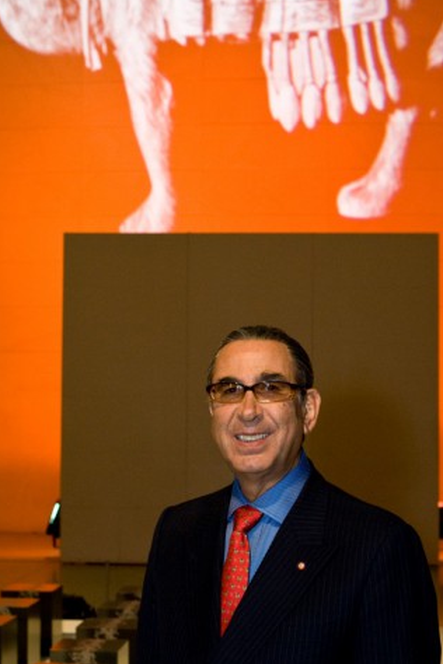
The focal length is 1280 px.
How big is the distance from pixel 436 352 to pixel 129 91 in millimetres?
7567

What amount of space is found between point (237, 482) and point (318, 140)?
1519 cm

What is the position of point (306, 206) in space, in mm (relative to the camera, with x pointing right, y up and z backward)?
(1166, 1725, -17588)

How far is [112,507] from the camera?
12.6 metres

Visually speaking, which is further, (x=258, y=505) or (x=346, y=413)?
(x=346, y=413)

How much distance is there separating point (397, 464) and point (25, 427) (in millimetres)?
7271

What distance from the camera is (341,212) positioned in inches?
693

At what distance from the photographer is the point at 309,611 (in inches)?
98.9

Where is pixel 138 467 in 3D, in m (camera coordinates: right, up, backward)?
(-0.82, -1.32, -12.54)

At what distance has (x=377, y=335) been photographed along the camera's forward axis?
12204mm

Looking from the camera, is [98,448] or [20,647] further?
[98,448]

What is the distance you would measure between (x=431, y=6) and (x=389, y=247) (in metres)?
6.56

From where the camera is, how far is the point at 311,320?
483 inches

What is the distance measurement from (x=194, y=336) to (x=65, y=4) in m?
7.78

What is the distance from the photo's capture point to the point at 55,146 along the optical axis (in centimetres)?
1798

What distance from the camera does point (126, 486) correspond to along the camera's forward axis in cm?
1254

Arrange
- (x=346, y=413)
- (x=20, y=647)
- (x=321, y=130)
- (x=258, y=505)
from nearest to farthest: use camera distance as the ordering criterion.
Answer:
(x=258, y=505) → (x=20, y=647) → (x=346, y=413) → (x=321, y=130)

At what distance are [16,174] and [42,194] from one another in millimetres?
474

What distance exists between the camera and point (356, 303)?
40.2 ft

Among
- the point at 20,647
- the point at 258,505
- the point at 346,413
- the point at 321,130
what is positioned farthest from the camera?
the point at 321,130

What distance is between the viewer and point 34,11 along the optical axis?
59.6ft

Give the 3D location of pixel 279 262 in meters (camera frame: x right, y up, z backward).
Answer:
(0.56, 0.67, -12.35)

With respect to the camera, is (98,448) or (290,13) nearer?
(98,448)
